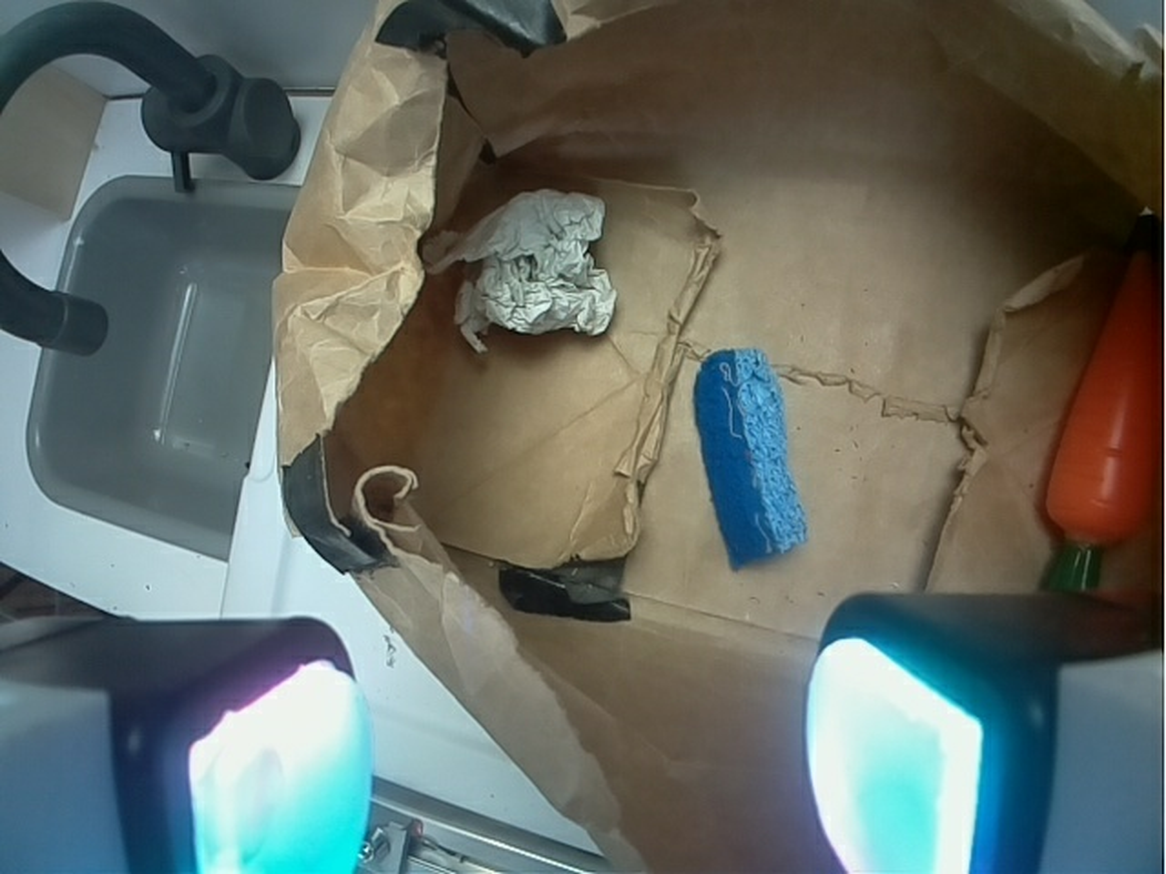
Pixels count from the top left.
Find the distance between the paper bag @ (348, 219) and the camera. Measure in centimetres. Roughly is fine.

About 14 cm

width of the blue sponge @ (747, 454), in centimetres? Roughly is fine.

About 3 cm

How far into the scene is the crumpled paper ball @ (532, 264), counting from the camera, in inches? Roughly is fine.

About 8 in

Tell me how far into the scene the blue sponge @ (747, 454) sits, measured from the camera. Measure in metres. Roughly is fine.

About 0.19 m

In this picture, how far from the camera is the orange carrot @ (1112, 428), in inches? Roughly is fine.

About 7 in

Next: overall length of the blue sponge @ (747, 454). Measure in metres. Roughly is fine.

About 0.07 m

